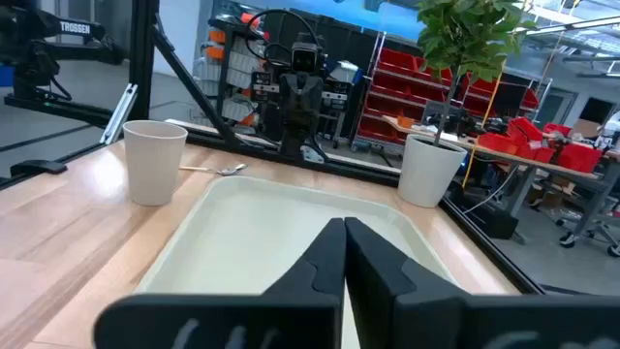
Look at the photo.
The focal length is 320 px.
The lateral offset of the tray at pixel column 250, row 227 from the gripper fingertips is 9.5cm left.
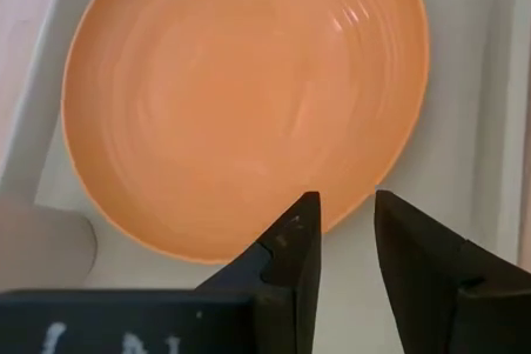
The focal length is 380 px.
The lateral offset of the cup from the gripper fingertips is 18.4cm left.
